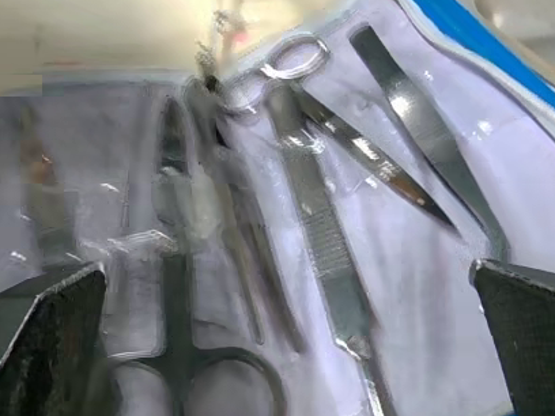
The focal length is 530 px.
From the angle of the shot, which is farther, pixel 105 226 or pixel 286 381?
pixel 105 226

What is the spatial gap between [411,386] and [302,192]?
61 millimetres

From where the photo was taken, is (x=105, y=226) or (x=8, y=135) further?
(x=8, y=135)

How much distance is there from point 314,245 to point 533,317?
64 millimetres

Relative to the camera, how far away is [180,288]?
127 mm

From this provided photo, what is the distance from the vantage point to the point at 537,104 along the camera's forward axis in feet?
0.473

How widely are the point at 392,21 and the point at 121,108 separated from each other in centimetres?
9.5

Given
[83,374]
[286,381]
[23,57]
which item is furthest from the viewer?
[23,57]

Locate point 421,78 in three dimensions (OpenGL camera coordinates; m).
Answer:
(0.042, 0.038, -0.164)

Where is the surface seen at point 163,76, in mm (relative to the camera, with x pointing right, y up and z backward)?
(-44, 50, -207)

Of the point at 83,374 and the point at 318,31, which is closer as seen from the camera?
the point at 83,374

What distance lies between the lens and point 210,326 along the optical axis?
4.77 inches

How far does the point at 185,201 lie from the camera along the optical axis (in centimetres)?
15.0

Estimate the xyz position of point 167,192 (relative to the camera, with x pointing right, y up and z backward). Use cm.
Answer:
(-3.2, 0.4, -15.3)

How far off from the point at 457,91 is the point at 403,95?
0.015 m

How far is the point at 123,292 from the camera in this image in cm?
12.5

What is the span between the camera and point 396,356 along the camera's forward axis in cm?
11.6

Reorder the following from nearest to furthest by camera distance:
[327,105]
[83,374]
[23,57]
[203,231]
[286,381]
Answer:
[83,374] < [286,381] < [203,231] < [327,105] < [23,57]

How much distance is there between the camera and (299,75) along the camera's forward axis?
18.4 centimetres

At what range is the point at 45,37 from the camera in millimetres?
244

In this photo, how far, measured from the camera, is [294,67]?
18.8 cm

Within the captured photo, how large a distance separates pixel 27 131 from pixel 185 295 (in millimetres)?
94
